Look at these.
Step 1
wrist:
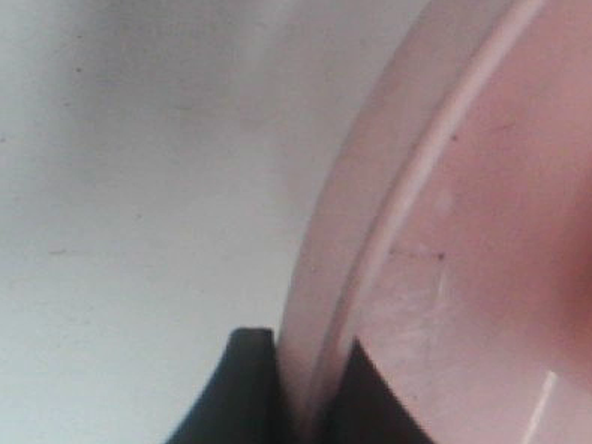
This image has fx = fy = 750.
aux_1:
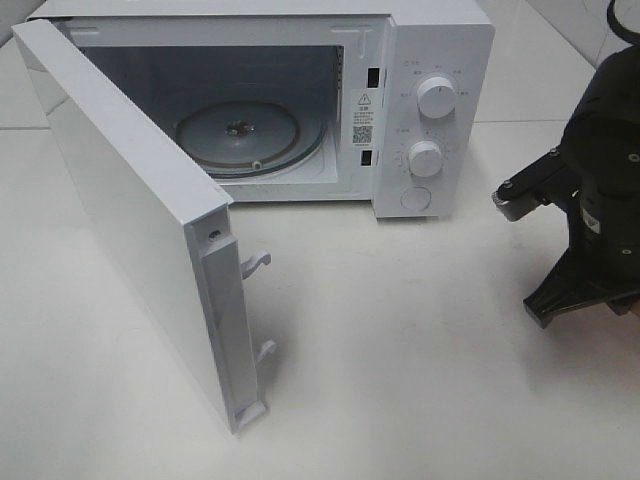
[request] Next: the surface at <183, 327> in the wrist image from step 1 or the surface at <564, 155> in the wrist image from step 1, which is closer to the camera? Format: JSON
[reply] {"value": "surface at <564, 155> in the wrist image from step 1"}
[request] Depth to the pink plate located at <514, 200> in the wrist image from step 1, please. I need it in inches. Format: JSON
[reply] {"value_in": 4.7}
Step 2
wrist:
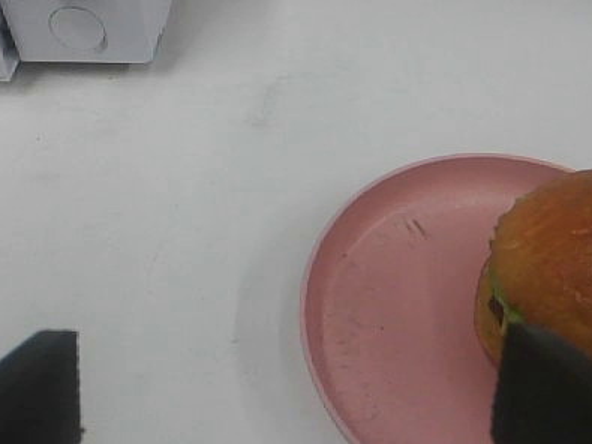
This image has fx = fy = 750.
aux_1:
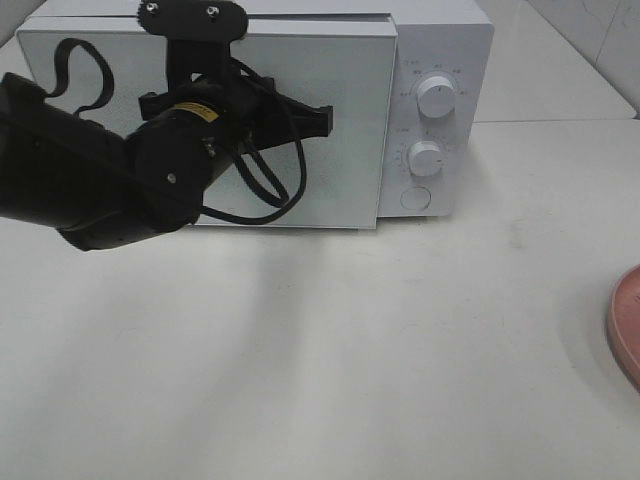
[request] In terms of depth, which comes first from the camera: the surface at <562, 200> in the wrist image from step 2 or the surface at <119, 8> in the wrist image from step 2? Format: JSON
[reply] {"value": "surface at <562, 200> in the wrist image from step 2"}
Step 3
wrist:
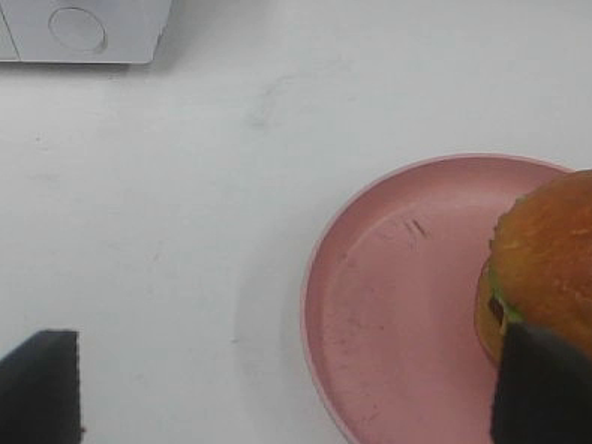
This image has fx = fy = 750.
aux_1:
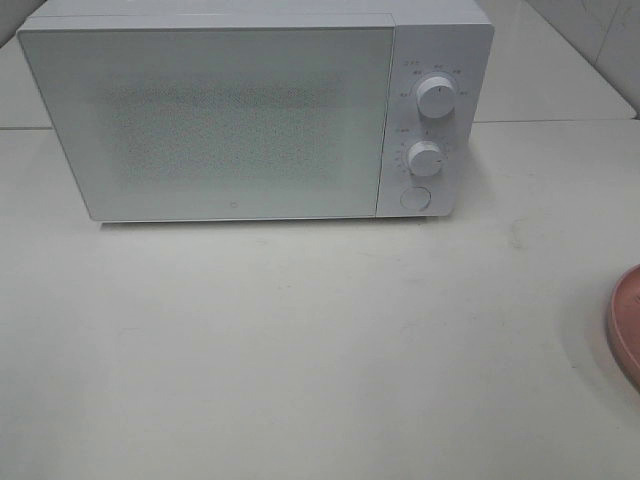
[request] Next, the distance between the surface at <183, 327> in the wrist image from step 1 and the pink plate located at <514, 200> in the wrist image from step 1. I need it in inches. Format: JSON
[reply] {"value_in": 4.7}
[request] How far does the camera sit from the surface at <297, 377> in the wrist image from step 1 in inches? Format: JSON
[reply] {"value_in": 3.9}
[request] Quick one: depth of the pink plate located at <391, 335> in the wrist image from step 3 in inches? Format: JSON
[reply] {"value_in": 15.5}
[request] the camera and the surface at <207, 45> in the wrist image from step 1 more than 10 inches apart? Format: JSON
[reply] {"value": false}
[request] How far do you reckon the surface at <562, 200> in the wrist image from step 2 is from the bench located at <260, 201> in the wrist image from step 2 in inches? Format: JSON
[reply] {"value_in": 7.8}
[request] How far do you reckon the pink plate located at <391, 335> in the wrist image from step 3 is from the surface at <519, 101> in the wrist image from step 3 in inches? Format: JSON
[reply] {"value_in": 8.4}
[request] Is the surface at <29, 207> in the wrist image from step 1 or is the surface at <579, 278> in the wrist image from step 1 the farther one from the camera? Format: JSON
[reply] {"value": "surface at <29, 207> in the wrist image from step 1"}
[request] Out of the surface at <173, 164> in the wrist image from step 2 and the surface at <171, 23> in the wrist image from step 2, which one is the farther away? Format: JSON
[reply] {"value": "surface at <171, 23> in the wrist image from step 2"}
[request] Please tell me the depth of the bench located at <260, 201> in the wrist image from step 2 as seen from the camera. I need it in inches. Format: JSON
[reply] {"value_in": 18.1}
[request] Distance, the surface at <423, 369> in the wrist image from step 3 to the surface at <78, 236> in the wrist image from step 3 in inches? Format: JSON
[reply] {"value_in": 8.4}
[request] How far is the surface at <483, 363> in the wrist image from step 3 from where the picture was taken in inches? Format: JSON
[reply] {"value_in": 15.2}
